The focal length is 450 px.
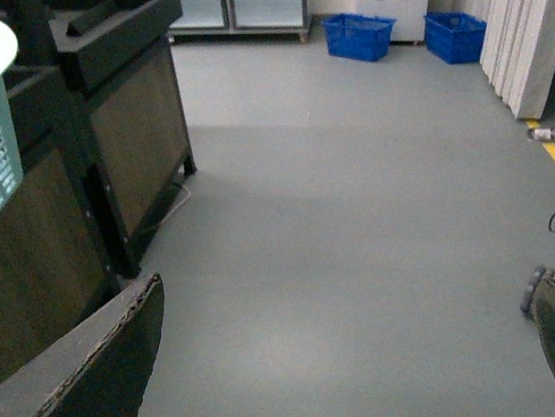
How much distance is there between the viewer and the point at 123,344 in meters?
0.084

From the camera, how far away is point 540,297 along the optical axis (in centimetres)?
9.5

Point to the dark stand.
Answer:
[118, 58]

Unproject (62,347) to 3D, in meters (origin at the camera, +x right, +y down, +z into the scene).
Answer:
(-0.035, 0.023, 0.078)

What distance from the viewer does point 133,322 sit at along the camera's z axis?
86mm

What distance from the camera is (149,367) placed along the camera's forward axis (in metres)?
0.096

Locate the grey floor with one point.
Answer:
(344, 173)

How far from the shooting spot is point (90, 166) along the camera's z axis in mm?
1052

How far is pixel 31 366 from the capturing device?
7.3 cm

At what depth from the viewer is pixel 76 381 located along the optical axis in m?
0.072

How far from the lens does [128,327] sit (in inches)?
3.33
